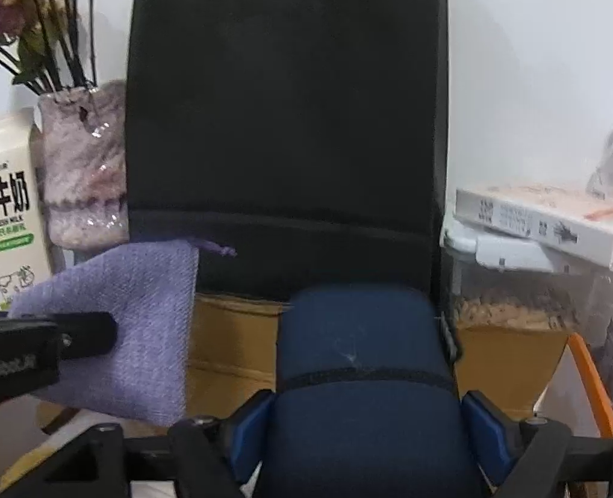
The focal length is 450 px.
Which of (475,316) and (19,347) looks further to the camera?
(475,316)

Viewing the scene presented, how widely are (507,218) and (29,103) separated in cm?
62.4

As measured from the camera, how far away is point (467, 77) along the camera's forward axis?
343 mm

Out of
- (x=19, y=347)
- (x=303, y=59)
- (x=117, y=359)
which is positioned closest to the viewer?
(x=19, y=347)

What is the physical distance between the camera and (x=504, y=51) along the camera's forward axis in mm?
324

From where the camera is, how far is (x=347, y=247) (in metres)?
0.298

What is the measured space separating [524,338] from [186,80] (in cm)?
30.3

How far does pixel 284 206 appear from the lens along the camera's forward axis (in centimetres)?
31.0

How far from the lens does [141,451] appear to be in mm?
83

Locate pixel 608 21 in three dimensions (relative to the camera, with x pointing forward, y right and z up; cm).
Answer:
(27.9, 24.3, 20.2)

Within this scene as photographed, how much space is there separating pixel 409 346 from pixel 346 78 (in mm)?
190

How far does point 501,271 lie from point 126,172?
0.998 ft

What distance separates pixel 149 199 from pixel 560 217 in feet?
0.999

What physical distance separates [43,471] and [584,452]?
0.349ft

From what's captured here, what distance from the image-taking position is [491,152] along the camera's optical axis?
0.355 meters

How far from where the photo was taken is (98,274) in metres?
0.192

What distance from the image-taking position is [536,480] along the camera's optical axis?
6.1cm

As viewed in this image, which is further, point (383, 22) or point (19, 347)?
point (383, 22)

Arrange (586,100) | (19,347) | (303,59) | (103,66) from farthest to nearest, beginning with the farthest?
1. (103,66)
2. (586,100)
3. (303,59)
4. (19,347)

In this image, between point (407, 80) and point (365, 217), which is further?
point (365, 217)

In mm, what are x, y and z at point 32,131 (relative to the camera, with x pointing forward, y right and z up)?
(378, -278, 122)

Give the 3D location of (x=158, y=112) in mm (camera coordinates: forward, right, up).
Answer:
(331, -119, 109)

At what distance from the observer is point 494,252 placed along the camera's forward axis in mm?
259
